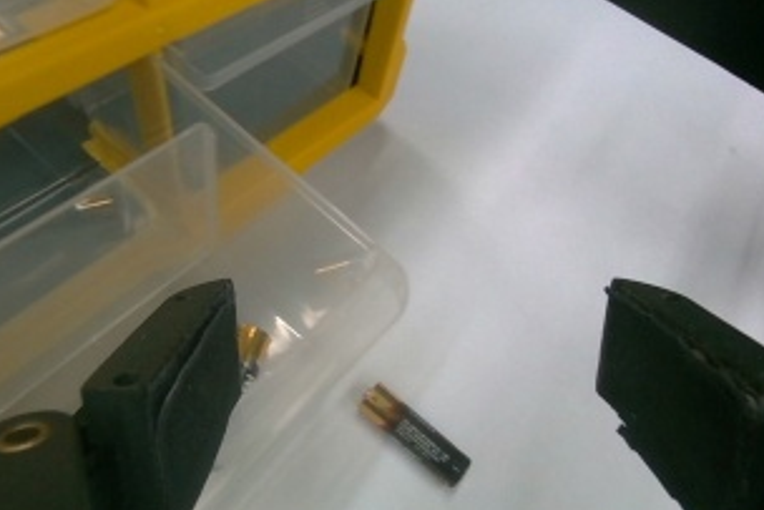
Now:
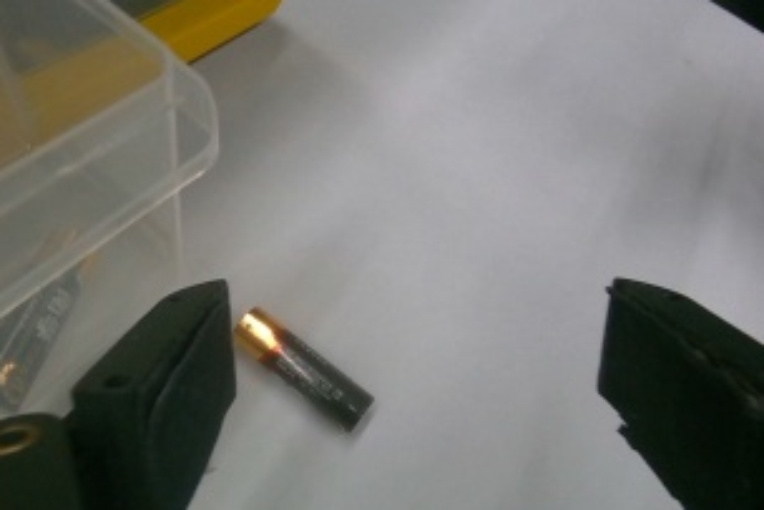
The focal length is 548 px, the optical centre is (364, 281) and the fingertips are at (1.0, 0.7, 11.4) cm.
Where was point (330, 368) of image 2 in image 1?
[437, 435]
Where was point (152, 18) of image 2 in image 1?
[285, 138]
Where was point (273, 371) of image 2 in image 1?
[393, 436]
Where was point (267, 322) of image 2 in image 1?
[388, 396]
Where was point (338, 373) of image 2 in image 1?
[443, 439]
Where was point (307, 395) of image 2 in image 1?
[420, 457]
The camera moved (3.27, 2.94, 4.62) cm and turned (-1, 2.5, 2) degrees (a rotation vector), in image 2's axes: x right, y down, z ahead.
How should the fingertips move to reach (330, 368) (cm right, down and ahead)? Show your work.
Same point in image 1: (437, 435)
Lens distortion: small
Corrected for the turn = (437, 435) rotated by (1, -2.5, -2) degrees = (418, 422)
Shift in x = 418 - 330 = 88 px
Pixels from centre = 418 - 364 = 54 px
Depth = (focal length * move right - pixels from centre * move ahead) / shift = (548 * 3.27 - 54 * 4.62) / 88 = (1791.96 - 249.48) / 88 = 1542.48 / 88 = 17.5 cm
Right of the camera = (x - centre x) * depth / focal length = (330 - 364) * 17.5 / 548 = -1.1 cm
Down from the camera = (y - centre y) * depth / focal length = (368 - 281) * 17.5 / 548 = 2.8 cm
From the fingertips = (right, down, depth) - fingertips = (-1.1, 2.8, 17.5) - (1.0, 0.7, 11.4) = (-2.1, 2.1, 6.1) cm
Between the fingers? no
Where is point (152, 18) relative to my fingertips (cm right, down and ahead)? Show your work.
Same point in image 1: (285, 138)
Lens distortion: small
Corrected for the turn = (285, 138) rotated by (1, -2.5, -2) degrees = (255, 130)
Shift in y = 130 - 18 = 112 px
Pixels from centre = 130 - 281 = -151 px
Depth = (focal length * move down - pixels from centre * move ahead) / shift = (548 * 2.94 - (-151) * 4.62) / 112 = (1611.12 - (-697.62)) / 112 = 2308.74 / 112 = 20.6 cm
Right of the camera: about -8.1 cm
Down from the camera: about -10.0 cm
From the fingertips = (right, down, depth) - fingertips = (-8.1, -10.0, 20.6) - (1.0, 0.7, 11.4) = (-9.1, -10.7, 9.2) cm
Between the fingers? no
